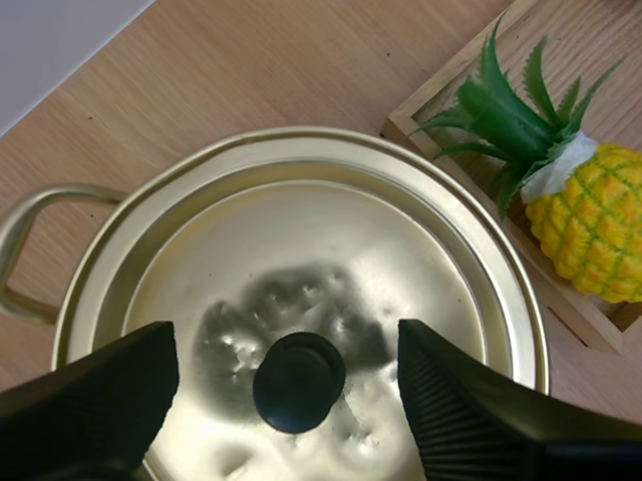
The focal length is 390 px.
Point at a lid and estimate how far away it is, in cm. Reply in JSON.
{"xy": [301, 241], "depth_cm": 14.0}
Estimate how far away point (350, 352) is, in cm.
13.2
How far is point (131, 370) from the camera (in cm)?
9.2
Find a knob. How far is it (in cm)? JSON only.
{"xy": [299, 382], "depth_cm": 10.8}
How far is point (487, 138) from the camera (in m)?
0.16
